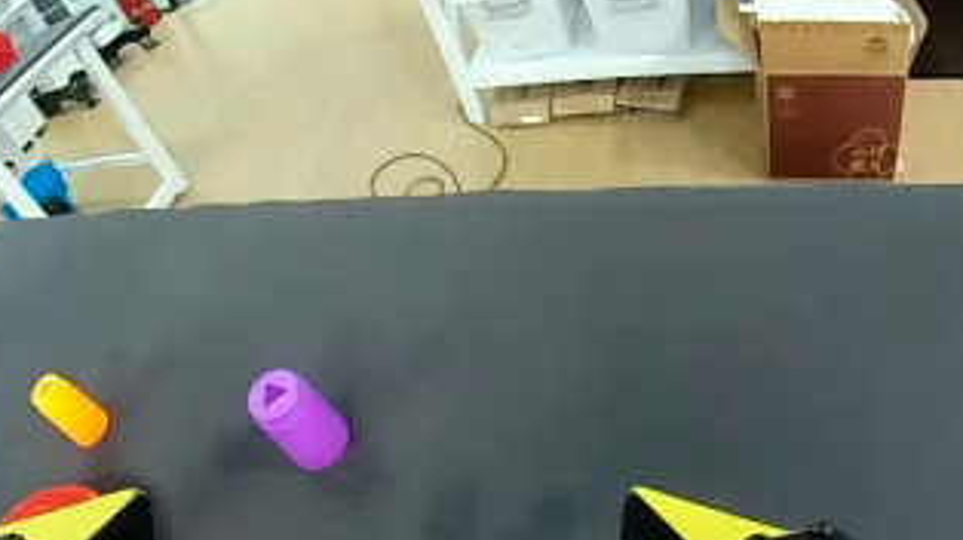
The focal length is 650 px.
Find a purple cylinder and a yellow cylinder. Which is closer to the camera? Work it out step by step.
Purple cylinder: pixel (283, 403), depth ~ 31.5 cm
Yellow cylinder: pixel (59, 400), depth ~ 40.0 cm
Depths: 31.5 < 40.0
Answer: purple cylinder
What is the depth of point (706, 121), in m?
1.469
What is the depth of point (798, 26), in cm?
101.7
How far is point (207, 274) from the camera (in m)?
0.505
